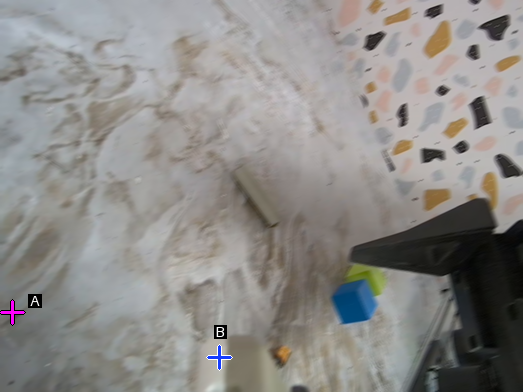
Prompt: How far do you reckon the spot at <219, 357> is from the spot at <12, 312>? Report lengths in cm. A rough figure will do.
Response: Somewhere around 12 centimeters.

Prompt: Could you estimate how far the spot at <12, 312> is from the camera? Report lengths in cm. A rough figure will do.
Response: Depth: 13 centimeters.

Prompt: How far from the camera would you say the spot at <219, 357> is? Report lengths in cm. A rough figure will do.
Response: About 7 centimeters from the camera.

